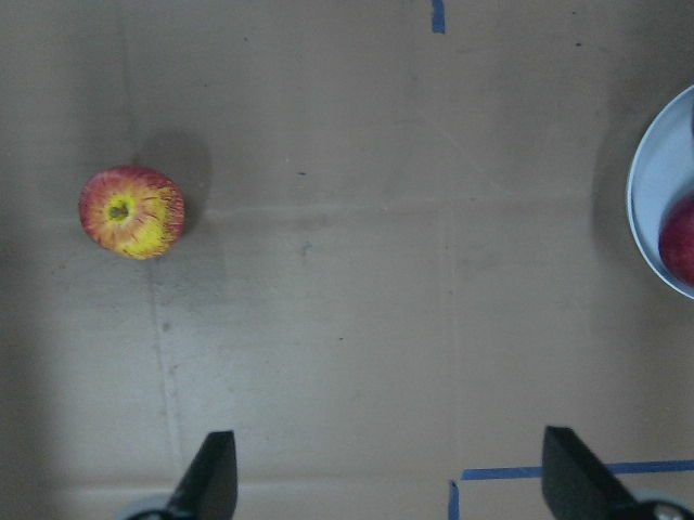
Operator: How should I move, left or right, to get my gripper in line with the apple @ <131, 205>?
a) left
b) right
Robot: a) left
Operator: Which way should you move, and how far in each direction, so you point directly at the plate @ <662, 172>?
a) 23.5 cm left, 10.5 cm up
b) 23.5 cm right, 10.5 cm up
c) 23.5 cm right, 10.5 cm down
d) 23.5 cm left, 10.5 cm down
Robot: b) 23.5 cm right, 10.5 cm up
Operator: Relative to the claw's center line in the wrist camera, how far up or down is the apple @ <131, 205>?
a) 7.9 cm up
b) 7.9 cm down
Robot: a) 7.9 cm up
Operator: How much reach is still needed along the approach axis to get level with the apple @ <131, 205>?
a) 9.6 cm
b) 20.3 cm
Robot: b) 20.3 cm
